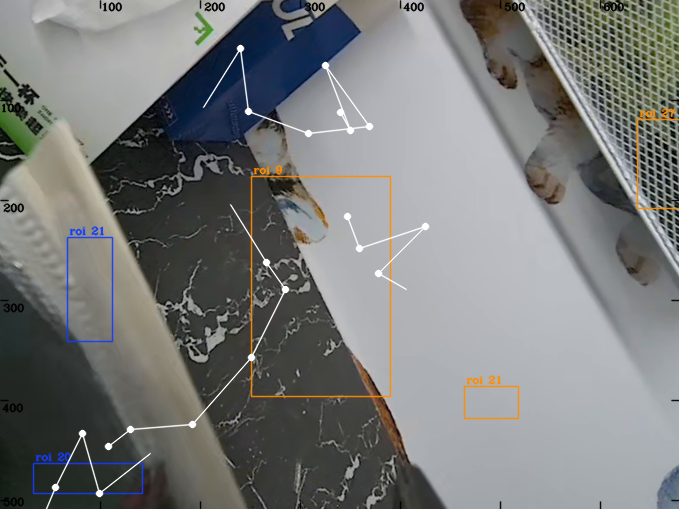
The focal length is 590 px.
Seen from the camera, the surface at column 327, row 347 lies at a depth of 0.635 meters.
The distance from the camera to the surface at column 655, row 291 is 0.561 meters.
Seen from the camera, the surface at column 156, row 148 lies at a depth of 0.541 meters.
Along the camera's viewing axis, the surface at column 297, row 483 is 0.528 meters out.
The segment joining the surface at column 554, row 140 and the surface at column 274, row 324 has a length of 0.311 meters.
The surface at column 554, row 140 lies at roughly 0.567 meters from the camera.
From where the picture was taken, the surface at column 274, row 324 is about 0.580 meters away.
